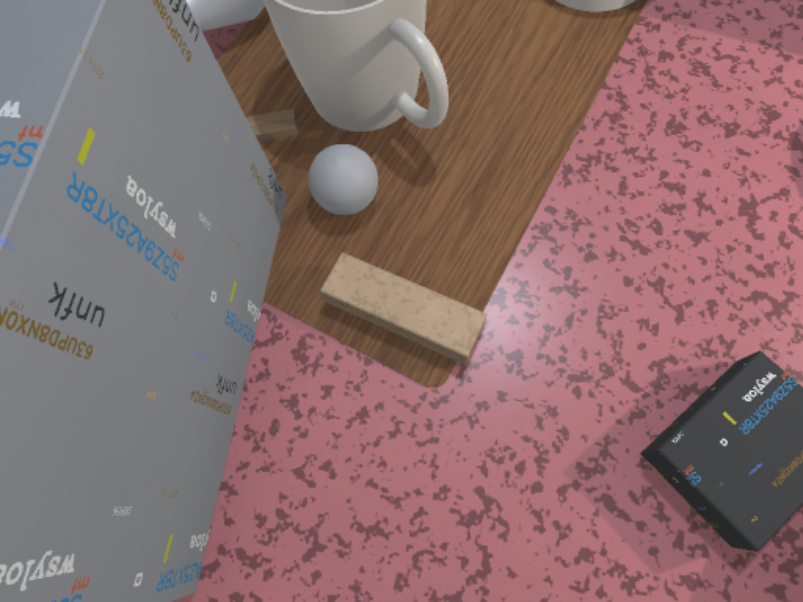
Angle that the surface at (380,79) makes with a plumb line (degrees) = 5
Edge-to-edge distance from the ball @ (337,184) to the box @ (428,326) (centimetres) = 2.4
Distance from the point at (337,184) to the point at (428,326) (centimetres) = 8.9
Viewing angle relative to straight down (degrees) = 21
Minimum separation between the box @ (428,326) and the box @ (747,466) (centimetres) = 9.3
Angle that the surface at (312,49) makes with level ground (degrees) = 87
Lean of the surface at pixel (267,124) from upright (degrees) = 89
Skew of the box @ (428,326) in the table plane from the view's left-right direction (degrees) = 26
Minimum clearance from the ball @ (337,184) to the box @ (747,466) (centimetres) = 18.8
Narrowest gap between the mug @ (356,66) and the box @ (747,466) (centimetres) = 18.8
